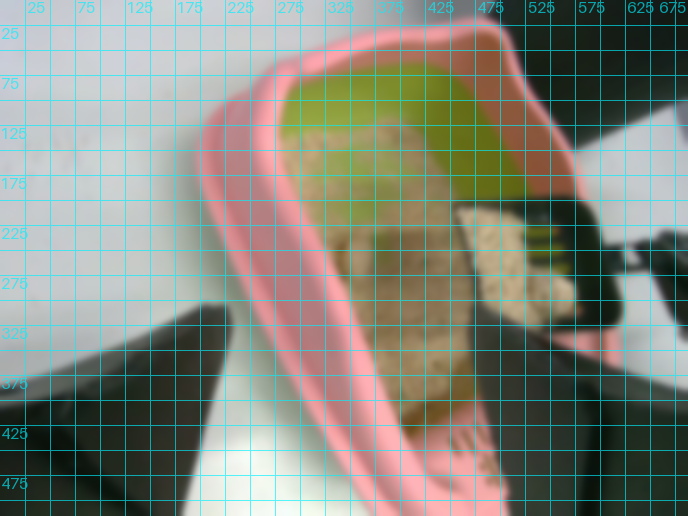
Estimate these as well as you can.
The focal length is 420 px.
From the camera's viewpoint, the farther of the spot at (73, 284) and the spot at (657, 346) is the spot at (657, 346).
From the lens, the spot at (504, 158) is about 38.9 cm away.
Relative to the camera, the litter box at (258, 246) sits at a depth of 26.5 cm.
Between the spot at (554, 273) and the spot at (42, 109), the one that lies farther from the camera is the spot at (42, 109).
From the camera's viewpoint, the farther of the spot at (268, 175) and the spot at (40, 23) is the spot at (40, 23).
